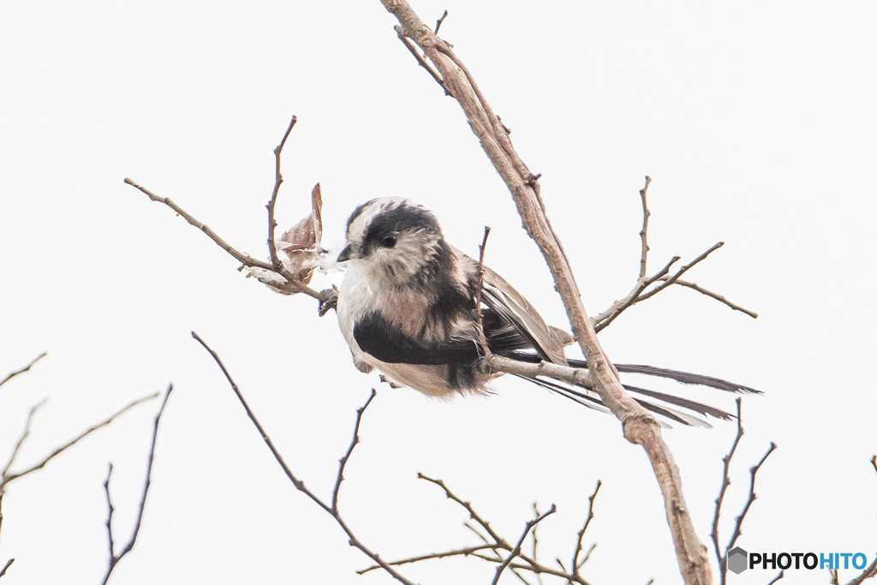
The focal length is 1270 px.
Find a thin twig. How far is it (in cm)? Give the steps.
Position in the image: (224, 244)
Edges: (126, 179), (321, 300)
Size in pixels = √((321 - 126)² + (300 - 179)²) = 229 px
Actual size ≈ 6.0 cm
Distance from the camera = focal length · actual size / size in pixels = 1270 · 6.0 / 229 = 33.3 cm
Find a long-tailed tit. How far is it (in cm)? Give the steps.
Position in the image: (442, 317)
Edges: (340, 260), (726, 414)
Size in pixels = √((726 - 340)² + (414 - 260)²) = 416 px
Actual size ≈ 11.2 cm
Distance from the camera = focal length · actual size / size in pixels = 1270 · 11.2 / 416 = 34.2 cm
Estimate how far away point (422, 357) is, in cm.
34.6
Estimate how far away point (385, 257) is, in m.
0.336
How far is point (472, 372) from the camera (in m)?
0.346
